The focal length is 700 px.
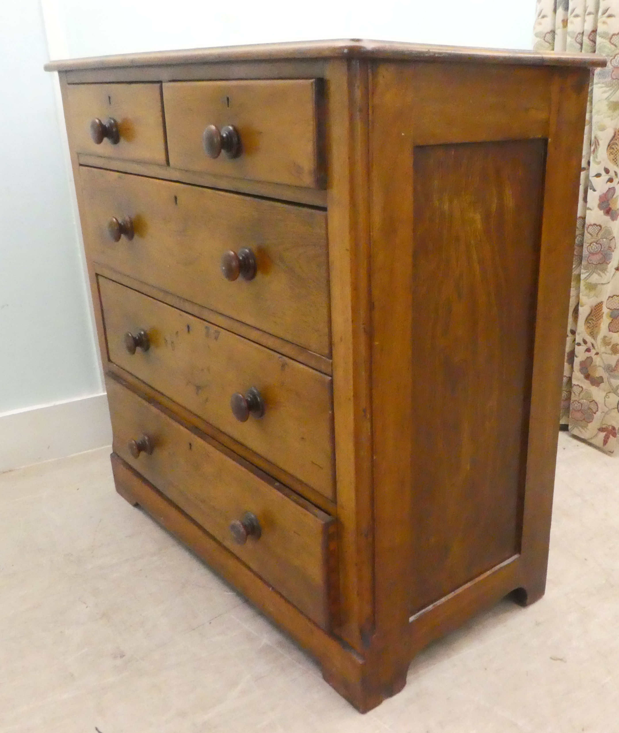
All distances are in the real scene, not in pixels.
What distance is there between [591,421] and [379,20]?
1.27 metres

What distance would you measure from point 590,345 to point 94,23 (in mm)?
1414

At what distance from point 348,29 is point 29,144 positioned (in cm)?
95

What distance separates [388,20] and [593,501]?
145 cm

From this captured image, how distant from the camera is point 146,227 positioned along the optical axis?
1.23 m

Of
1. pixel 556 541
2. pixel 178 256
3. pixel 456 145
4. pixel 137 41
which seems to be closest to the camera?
pixel 456 145

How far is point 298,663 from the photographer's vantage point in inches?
44.2

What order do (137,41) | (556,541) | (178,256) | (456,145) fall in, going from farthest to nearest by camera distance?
(137,41)
(556,541)
(178,256)
(456,145)

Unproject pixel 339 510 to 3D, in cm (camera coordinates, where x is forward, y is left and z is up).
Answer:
(95, -4, -19)

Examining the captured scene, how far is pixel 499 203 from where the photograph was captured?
3.11 feet

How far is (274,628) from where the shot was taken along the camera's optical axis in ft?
3.95

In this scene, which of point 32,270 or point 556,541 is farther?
point 32,270

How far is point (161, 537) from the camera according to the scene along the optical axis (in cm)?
148

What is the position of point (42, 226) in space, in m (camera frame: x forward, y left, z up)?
(1.71, 0.65, 0.34)

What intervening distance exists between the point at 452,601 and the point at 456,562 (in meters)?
0.06

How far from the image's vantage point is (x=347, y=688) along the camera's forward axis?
1033 millimetres

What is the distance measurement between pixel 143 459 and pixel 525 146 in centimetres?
97

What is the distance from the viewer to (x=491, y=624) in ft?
3.90

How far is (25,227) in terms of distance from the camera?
5.55 ft

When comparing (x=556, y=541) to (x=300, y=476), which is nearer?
(x=300, y=476)

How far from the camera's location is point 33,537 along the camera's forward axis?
1509mm

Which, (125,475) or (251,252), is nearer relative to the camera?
(251,252)

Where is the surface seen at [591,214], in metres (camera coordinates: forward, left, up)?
(1.65, -0.66, 0.36)
